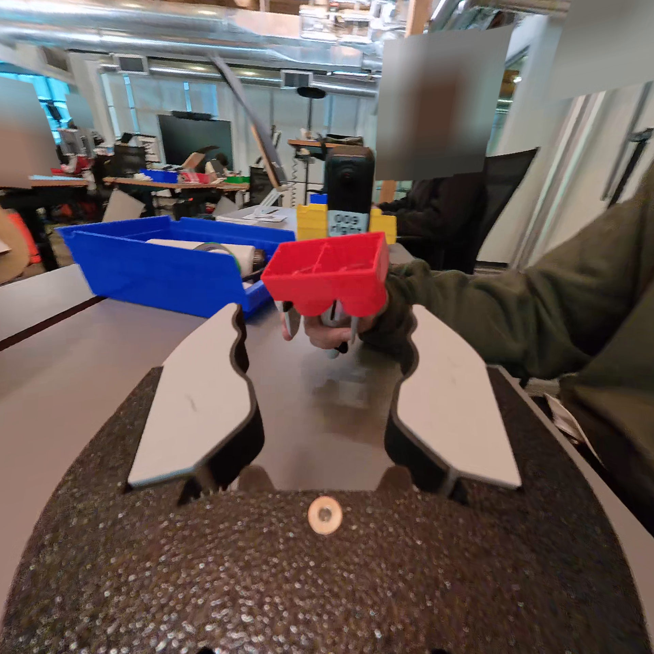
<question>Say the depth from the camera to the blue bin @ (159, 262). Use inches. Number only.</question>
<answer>14.4</answer>
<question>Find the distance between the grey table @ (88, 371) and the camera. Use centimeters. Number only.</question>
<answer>28.2</answer>
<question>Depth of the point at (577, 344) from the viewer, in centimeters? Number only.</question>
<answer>31.3</answer>
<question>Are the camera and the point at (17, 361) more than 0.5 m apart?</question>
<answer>no</answer>
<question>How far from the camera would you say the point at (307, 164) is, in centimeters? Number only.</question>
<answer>316.5</answer>
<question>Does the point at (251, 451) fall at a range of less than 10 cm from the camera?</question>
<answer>yes</answer>
